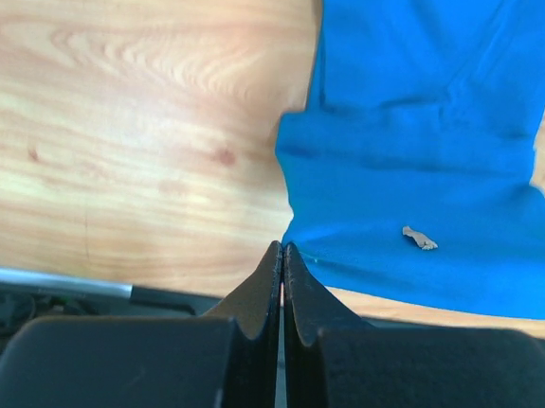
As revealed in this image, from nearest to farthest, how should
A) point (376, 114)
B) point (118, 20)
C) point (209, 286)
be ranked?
1. point (118, 20)
2. point (376, 114)
3. point (209, 286)

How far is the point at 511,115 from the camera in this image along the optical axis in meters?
0.289

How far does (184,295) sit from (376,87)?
0.725ft

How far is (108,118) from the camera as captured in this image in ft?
0.848

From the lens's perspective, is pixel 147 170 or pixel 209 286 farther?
pixel 209 286

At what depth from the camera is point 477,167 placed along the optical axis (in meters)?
0.295

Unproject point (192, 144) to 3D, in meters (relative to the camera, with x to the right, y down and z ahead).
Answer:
(-0.058, -0.043, 0.271)

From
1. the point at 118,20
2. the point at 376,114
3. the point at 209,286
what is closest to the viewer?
the point at 118,20

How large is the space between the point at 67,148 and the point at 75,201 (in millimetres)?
38

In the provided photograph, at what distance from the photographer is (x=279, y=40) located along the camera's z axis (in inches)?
10.17

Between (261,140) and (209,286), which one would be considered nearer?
(261,140)

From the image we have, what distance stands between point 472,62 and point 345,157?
118 millimetres

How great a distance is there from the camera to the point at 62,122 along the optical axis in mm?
255

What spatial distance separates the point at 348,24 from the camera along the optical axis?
0.253 meters

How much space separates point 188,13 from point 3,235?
205 mm

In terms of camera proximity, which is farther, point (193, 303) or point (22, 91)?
point (193, 303)

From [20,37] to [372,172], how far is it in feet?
0.829

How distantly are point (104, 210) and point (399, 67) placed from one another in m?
0.240

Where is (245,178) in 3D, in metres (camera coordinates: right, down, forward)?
(-0.020, -0.020, 0.283)

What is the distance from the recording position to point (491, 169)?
0.975ft

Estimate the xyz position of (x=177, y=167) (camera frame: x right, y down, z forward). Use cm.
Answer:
(-6.9, -2.7, 27.4)

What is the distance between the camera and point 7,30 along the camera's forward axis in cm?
23.6

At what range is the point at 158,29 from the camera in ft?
0.810
